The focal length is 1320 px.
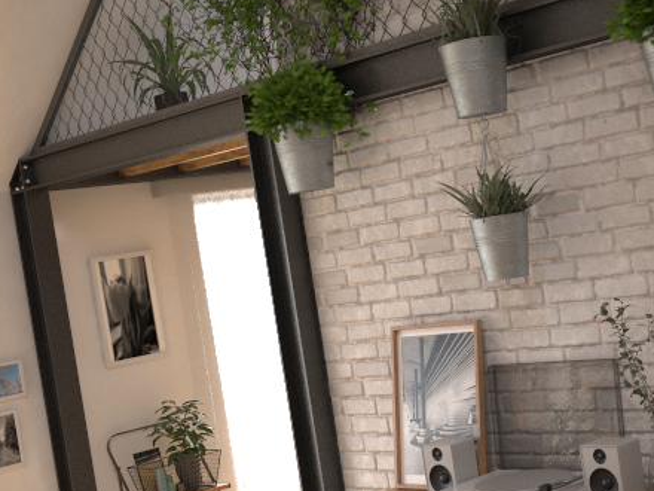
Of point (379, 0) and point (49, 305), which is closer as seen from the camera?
point (379, 0)

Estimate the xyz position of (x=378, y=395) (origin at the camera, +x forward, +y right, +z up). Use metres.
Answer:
(4.93, 0.19, -0.56)

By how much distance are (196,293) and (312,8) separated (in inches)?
103

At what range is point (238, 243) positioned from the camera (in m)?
7.45

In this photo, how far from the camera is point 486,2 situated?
14.2ft

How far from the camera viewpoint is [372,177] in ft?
15.8

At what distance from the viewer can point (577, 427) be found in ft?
13.9

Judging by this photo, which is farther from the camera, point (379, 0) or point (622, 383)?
point (379, 0)

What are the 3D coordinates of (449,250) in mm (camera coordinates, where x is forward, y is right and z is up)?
(4597, 427, -19)

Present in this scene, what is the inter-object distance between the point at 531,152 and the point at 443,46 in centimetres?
46

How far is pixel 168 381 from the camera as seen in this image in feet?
23.1

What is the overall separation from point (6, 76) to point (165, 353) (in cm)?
181

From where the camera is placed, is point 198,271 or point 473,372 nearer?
point 473,372

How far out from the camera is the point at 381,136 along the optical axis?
15.7 ft

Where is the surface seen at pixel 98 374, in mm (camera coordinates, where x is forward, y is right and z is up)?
(6750, -1174, -662)

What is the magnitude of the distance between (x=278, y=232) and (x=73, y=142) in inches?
56.9

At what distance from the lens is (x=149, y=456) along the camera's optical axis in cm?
672

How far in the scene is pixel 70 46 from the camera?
604 centimetres

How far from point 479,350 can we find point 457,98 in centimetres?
88

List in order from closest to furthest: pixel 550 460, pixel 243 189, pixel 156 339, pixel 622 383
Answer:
pixel 622 383, pixel 550 460, pixel 156 339, pixel 243 189

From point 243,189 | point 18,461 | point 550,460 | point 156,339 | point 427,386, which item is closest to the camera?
point 550,460

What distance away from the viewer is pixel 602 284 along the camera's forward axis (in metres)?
4.15

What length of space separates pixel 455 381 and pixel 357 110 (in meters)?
1.06
